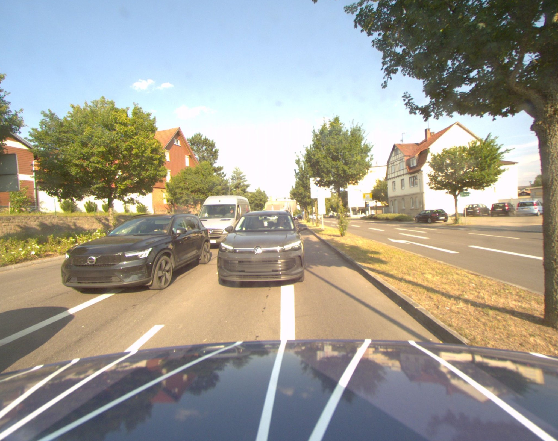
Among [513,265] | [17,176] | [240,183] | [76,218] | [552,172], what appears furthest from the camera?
[240,183]

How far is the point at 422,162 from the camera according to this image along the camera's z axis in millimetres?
32748

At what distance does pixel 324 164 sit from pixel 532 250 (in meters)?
8.51

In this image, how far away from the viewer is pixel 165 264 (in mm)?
5584

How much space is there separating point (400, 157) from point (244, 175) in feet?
97.1

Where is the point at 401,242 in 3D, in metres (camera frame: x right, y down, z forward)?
(6.05, 1.08, 12.08)

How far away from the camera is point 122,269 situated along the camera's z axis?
15.2ft

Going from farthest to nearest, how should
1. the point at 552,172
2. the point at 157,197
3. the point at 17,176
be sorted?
the point at 157,197
the point at 17,176
the point at 552,172

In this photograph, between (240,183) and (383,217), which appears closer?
(383,217)

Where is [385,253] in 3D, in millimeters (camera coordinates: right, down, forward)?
(3713, 1153, 8547)

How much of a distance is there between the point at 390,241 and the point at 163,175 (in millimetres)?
14105

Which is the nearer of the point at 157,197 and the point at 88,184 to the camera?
the point at 88,184

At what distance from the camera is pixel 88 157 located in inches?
520

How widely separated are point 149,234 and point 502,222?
27675 mm

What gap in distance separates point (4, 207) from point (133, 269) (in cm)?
2340

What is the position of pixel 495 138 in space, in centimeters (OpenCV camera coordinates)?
(1747, -661, 1947)

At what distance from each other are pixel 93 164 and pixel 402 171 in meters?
37.9

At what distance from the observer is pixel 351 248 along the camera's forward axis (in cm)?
1002

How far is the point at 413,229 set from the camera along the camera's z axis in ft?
64.2

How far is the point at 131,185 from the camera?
16.3 m

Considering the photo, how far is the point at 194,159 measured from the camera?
40.0m

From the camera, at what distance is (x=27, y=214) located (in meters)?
19.4

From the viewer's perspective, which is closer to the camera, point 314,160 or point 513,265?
point 513,265
